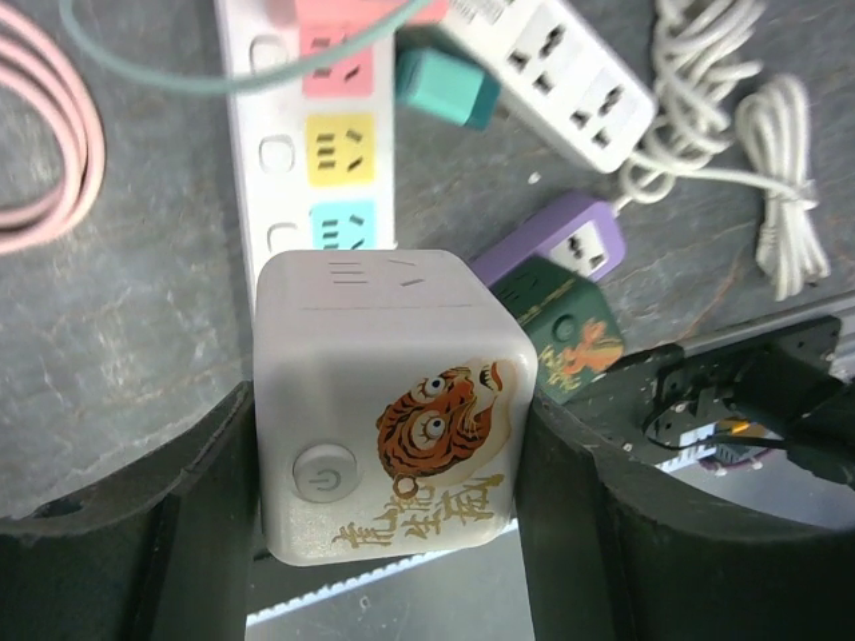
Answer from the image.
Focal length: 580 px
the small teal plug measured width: 1.1 inches
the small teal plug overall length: 2.0 inches
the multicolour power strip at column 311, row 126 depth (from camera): 10.8 inches
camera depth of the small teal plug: 10.9 inches
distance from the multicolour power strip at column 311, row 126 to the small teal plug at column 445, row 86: 2.6 inches
